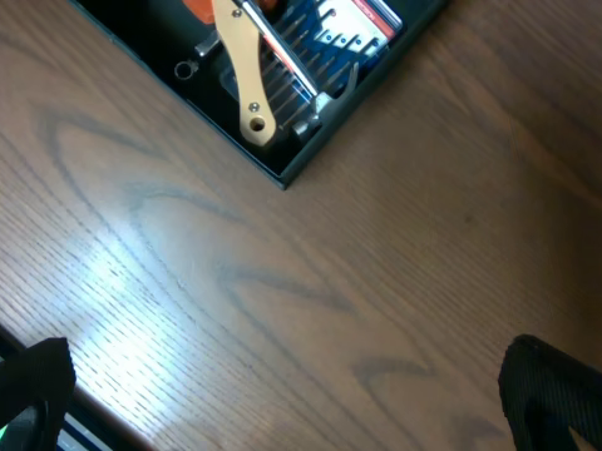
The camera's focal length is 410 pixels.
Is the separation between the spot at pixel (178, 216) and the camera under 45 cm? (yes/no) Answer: yes
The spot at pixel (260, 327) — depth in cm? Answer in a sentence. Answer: The depth is 33.4 cm.
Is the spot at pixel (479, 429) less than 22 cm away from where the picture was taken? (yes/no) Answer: no
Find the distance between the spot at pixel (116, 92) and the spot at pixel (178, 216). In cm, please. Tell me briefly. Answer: Around 11.4 cm.
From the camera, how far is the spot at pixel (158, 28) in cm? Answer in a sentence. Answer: Its depth is about 31.6 cm.
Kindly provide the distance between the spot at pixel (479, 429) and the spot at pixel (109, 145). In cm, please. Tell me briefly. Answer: Around 38.3 cm.
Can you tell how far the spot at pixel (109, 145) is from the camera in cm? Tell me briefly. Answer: Around 32.0 cm.
